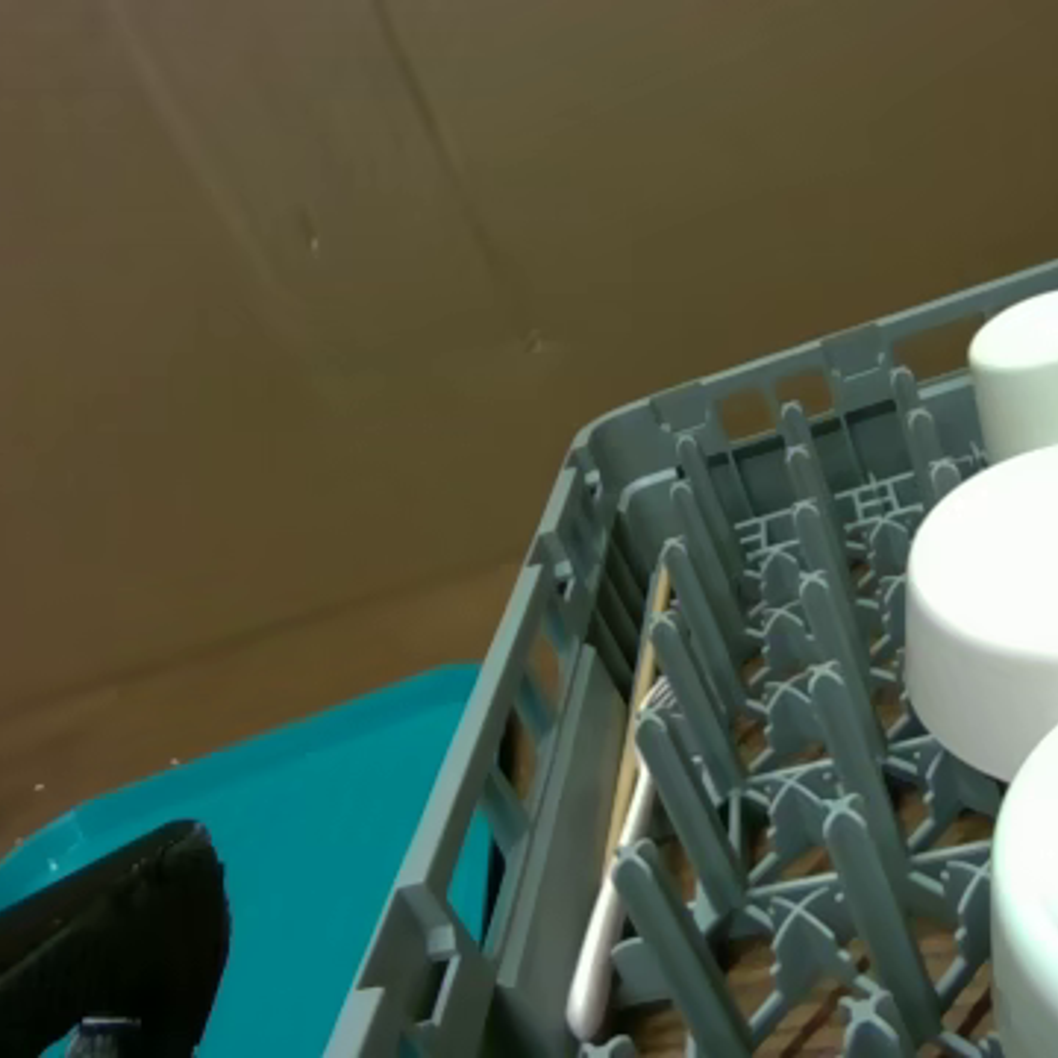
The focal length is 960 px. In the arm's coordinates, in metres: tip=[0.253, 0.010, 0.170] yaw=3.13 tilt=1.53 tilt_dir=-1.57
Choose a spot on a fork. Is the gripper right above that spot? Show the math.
Fork: pixel (601, 947)
Going straight down, the gripper lands: below the picture
Error right in the picture ≈ -0.080 m
Error up in the picture ≈ 0.129 m
Picture right, in the arm's axes = (cos(yaw), sin(yaw)) = (cos(3.13), sin(3.13)) = (-1.000, 0.012)
Picture up, in the arm's axes = (-sin(yaw), cos(yaw)) = (-0.012, -1.000)
Move = error right * picture right + error up * picture up = -0.080 * (-1.000, 0.012) + 0.129 * (-0.012, -1.000) = (0.078, -0.130) m
New position = tip + move = (0.253, 0.010) + (0.078, -0.130) = (0.331, -0.120) m
Distance to move = sqrt(0.078^2 + (-0.130)^2) = 0.152 m
Lined up (within 0.02 m)? 0.152 >= 0.02, so no
